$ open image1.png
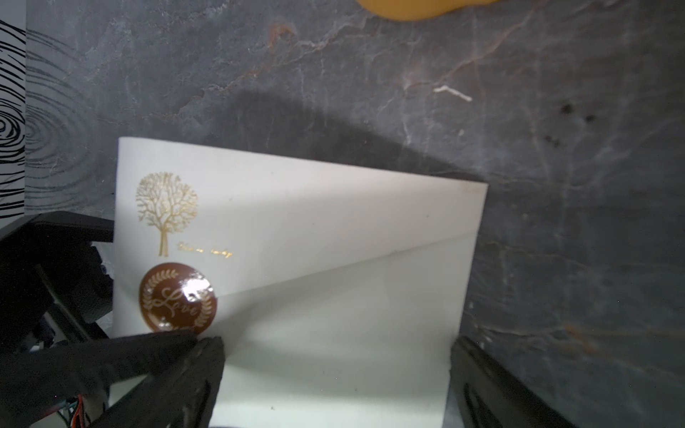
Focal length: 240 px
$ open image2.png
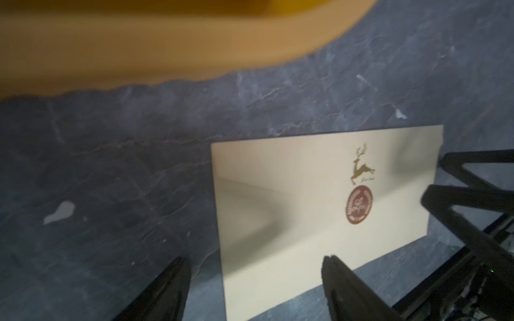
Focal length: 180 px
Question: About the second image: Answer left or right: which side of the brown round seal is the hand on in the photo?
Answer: left

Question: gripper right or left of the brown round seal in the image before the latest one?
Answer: right

